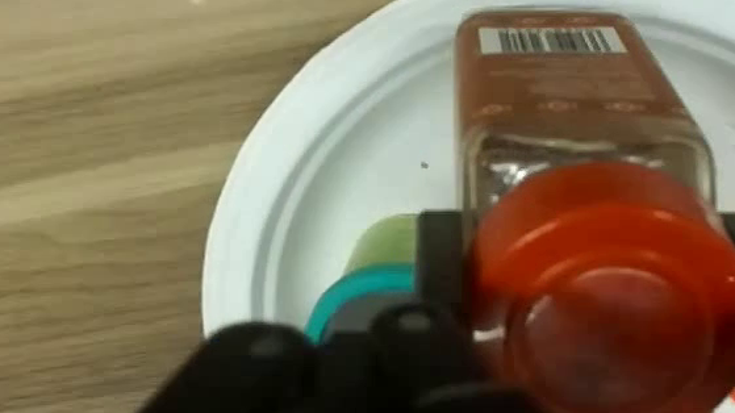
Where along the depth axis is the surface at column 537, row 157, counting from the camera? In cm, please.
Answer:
Estimated at 15.5 centimeters.
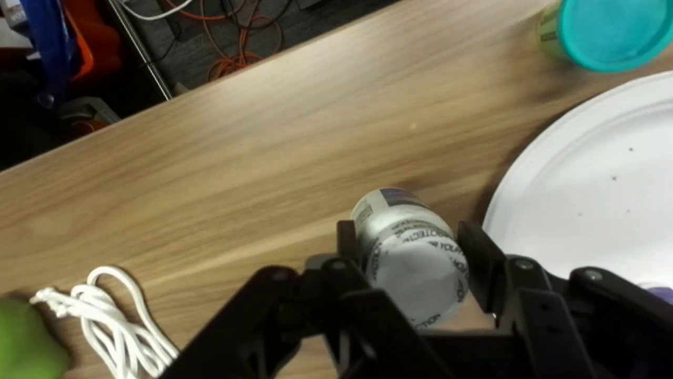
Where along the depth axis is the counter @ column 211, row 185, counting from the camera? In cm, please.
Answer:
Estimated at 28.8 centimeters.
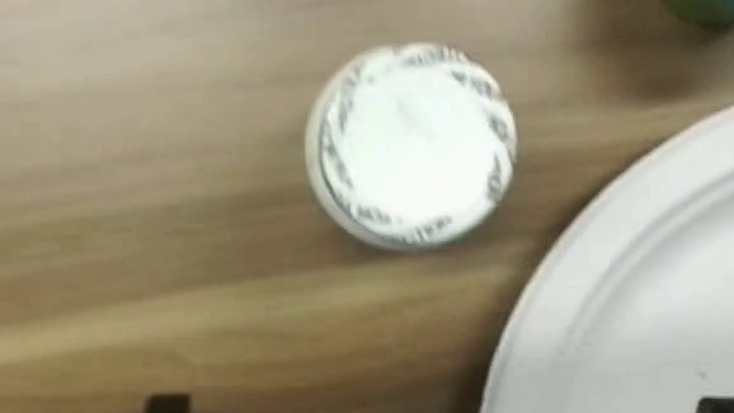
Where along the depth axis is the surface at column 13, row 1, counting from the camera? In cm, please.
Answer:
Estimated at 26.8 centimeters.
